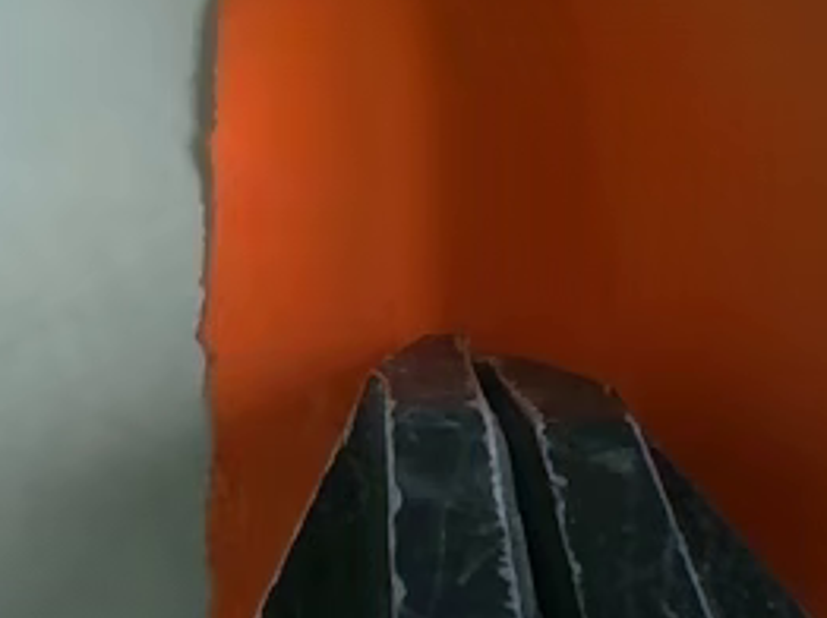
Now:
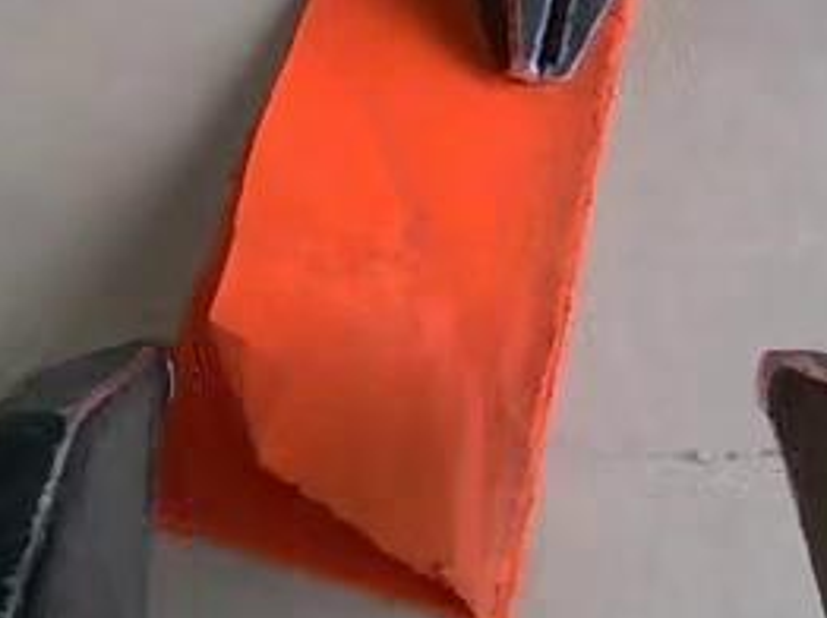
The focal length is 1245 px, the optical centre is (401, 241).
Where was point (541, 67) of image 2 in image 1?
moved
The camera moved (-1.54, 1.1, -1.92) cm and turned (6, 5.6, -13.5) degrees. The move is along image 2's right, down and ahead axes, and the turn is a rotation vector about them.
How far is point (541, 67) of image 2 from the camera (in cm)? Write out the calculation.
Match in image 1: it moved, so can't triangulate
Estimated depth ≈ 13.7 cm
